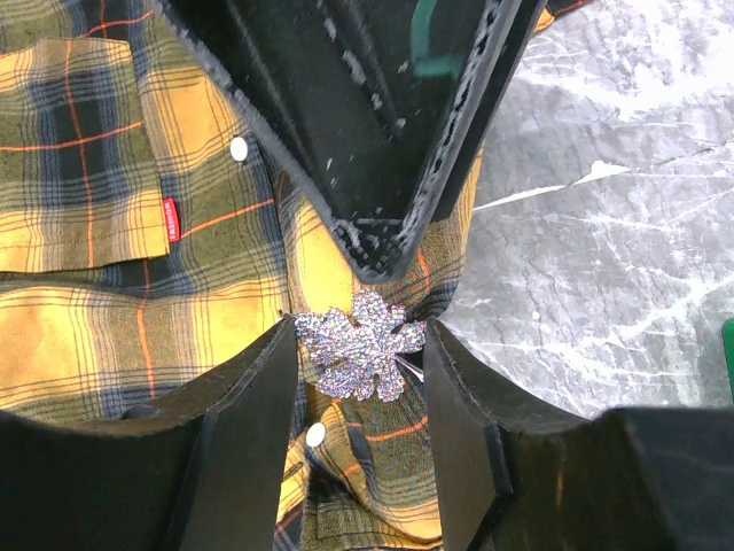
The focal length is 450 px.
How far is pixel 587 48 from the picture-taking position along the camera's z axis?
0.833ft

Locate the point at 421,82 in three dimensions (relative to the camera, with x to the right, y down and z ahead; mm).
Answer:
(8, -32, 76)

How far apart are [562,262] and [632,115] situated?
0.301 feet

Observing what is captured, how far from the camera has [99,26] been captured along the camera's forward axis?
0.265 m

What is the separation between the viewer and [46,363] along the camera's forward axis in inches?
8.72

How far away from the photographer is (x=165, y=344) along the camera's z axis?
0.237 m

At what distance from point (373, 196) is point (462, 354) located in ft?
0.147

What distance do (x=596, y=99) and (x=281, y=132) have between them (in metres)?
0.232

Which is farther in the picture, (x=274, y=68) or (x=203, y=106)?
(x=203, y=106)

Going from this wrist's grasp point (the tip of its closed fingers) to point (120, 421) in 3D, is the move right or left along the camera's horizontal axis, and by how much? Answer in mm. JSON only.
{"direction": "left", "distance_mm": 35}

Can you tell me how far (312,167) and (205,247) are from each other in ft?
0.577

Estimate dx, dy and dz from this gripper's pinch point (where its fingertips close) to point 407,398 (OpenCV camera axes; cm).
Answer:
(1.6, 2.6, 1.0)

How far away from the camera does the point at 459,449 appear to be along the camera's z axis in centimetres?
8.4

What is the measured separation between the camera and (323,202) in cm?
9.8

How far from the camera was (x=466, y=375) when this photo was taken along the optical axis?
95 millimetres

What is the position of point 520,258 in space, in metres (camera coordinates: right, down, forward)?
(0.084, -0.008, 0.262)

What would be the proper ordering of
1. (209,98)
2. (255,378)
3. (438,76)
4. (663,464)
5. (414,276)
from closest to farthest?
(663,464) < (438,76) < (255,378) < (414,276) < (209,98)

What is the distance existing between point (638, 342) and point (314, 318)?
209mm

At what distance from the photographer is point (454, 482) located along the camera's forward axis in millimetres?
89

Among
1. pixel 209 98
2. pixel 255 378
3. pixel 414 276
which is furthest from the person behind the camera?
pixel 209 98

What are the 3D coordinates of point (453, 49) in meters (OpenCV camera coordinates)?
(0.012, -0.036, 0.072)

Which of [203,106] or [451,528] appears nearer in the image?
[451,528]

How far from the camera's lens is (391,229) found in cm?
9.5

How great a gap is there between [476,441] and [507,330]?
8.11 inches

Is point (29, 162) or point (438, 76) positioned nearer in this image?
point (438, 76)

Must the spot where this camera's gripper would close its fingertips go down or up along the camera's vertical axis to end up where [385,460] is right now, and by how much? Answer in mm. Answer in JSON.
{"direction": "down", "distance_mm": 54}

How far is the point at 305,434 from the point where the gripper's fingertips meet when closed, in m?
0.100
